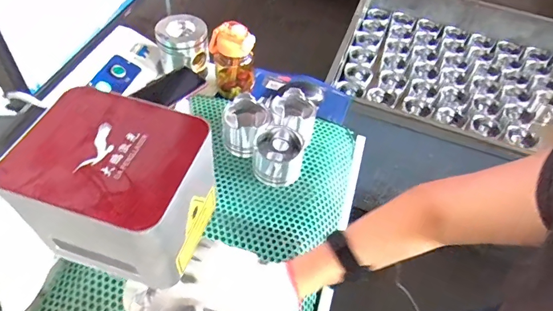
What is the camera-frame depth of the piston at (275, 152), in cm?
75.3
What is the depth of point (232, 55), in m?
0.832
